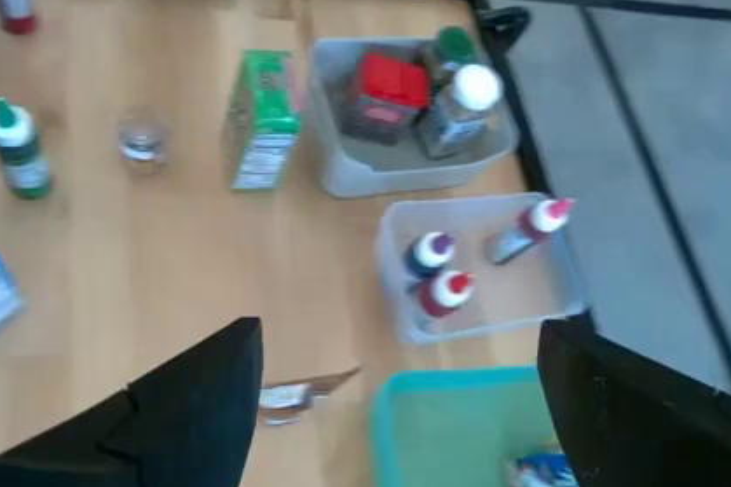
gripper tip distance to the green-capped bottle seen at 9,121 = 15.8 inches
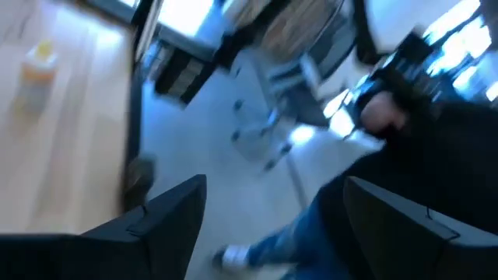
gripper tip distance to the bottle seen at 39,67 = 14.2 inches
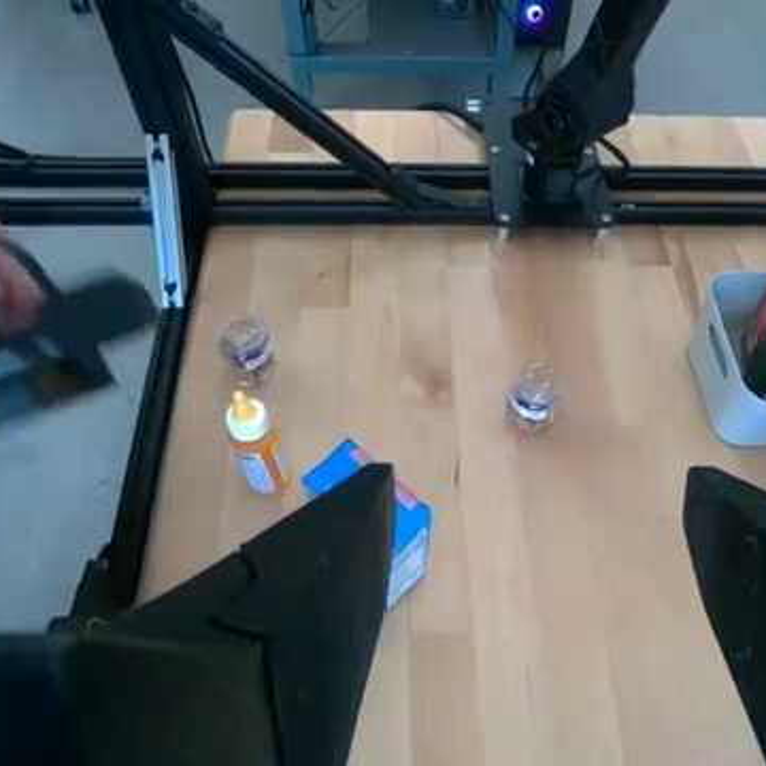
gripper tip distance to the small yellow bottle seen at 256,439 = 16.0 inches
